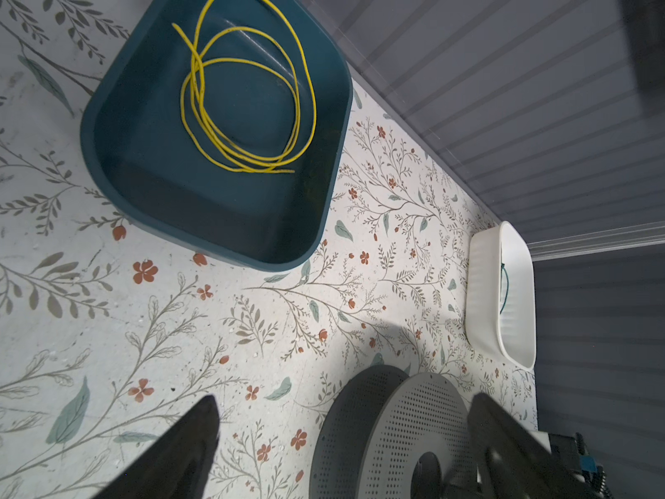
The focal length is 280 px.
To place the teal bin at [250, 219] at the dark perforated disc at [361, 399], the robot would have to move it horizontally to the right in the image.
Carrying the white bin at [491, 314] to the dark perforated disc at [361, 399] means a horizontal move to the left in the frame.
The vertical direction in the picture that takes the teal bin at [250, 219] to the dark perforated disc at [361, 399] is down.
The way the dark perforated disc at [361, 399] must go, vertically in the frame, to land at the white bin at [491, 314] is up.
